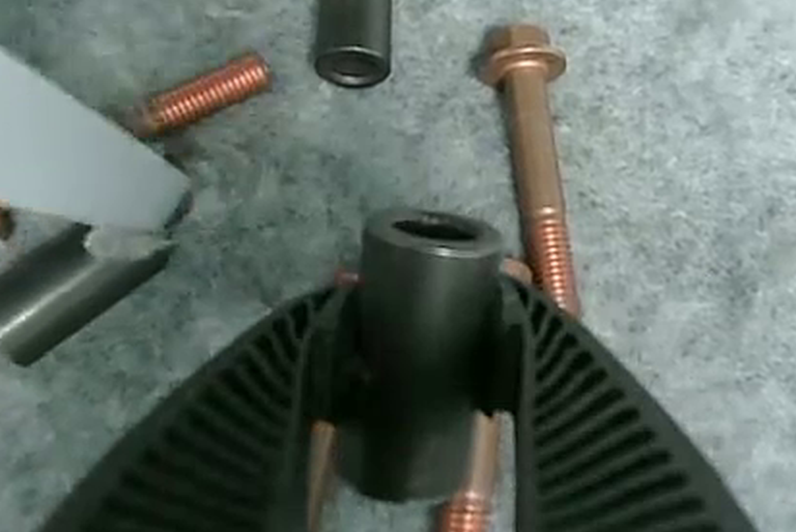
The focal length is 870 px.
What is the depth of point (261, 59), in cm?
20.3
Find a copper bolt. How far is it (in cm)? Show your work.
Pixel: (522, 60)
Endpoints: (521, 25), (534, 272)
Apparent span = √((534 - 521)² + (272 - 25)²) = 247 px
Physical span ≈ 5.8 cm
Distance from the camera = focal length · physical span / apparent span = 870 · 5.8 / 247 = 20.4 cm
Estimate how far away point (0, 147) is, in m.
0.13
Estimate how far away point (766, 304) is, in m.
0.19
